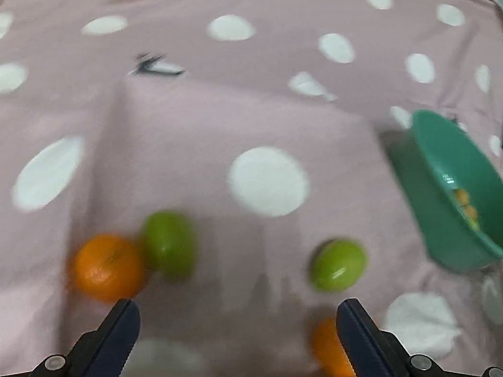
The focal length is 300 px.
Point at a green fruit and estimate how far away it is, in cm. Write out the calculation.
Pixel: (170, 243)
Endpoints: (167, 210), (167, 278)
Size in the image = 278 - 210 = 68 px
Actual size ≈ 4.4 cm
Distance = focal length · actual size / size in the image = 300 · 4.4 / 68 = 19.4 cm
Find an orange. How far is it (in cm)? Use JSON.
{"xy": [108, 266], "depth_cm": 15.3}
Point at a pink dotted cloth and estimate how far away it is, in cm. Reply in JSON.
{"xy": [194, 125], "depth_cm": 26.6}
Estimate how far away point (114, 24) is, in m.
0.36
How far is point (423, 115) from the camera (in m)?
0.29
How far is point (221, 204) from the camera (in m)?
0.24
